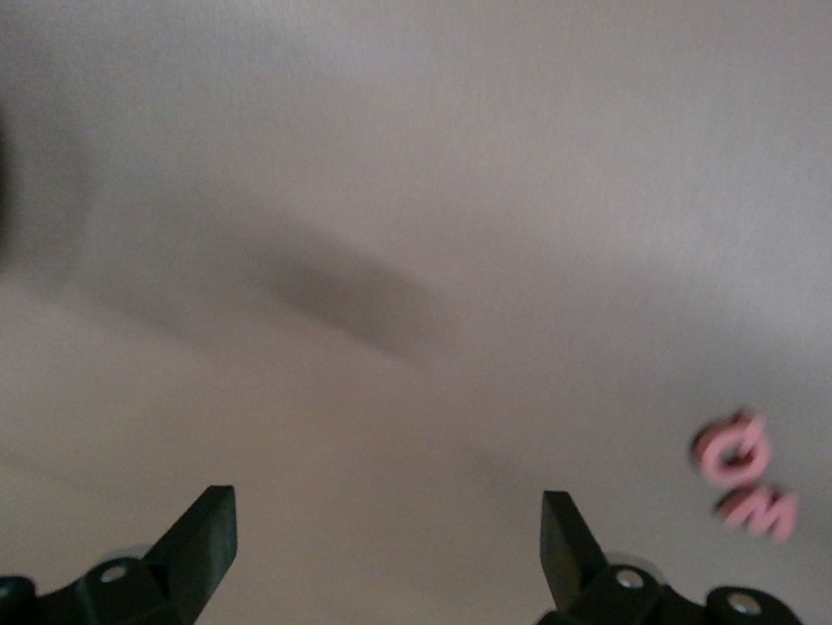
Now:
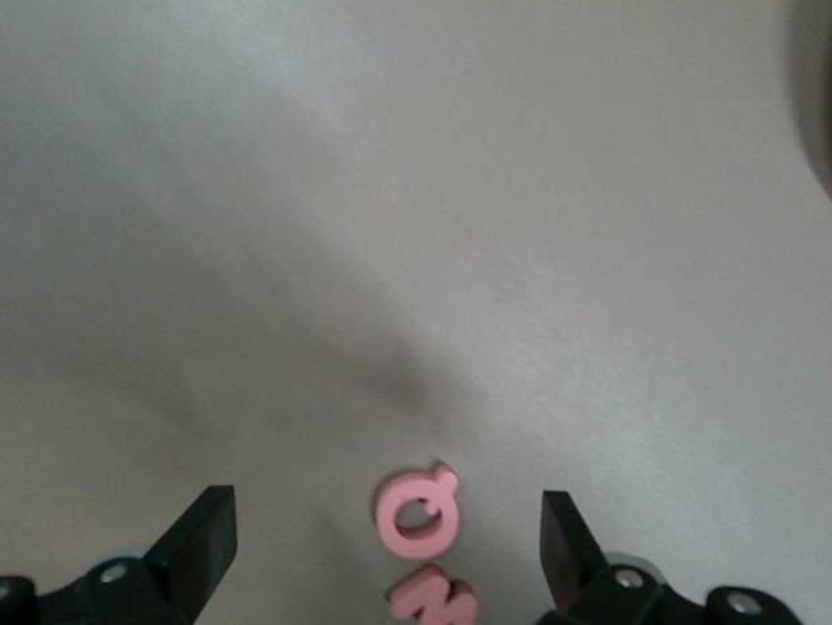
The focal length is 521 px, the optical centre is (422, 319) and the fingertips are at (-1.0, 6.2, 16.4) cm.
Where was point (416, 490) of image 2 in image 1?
[732, 436]
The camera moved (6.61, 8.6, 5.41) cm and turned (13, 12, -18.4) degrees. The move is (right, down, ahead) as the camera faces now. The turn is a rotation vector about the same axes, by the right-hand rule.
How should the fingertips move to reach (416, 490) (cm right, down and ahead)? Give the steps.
Match in image 1: (732, 436)
Lens distortion: small
Without the rotation = (732, 436) rotated by (-13, -12, 18.4) degrees = (552, 629)
Shift in y = 629 - 490 = 139 px
Pixels from centre = 629 - 319 = 310 px
Depth = (focal length × move down - pixels from centre × move ahead) / shift = (521 × 8.6 - 310 × 5.41) / 139 = (4480.6 - 1677.1) / 139 = 2803.5 / 139 = 20.2 cm
Right of the camera = (x - centre x) × depth / focal length = (416 - 422) × 20.2 / 521 = -0.2 cm
Down from the camera = (y - centre y) × depth / focal length = (490 - 319) × 20.2 / 521 = 6.6 cm
Offset = (right, down, depth) - fingertips = (-0.2, 6.6, 20.2) - (-1.0, 6.2, 16.4) = (0.8, 0.4, 3.8) cm
Is that point where the fingertips would close? no
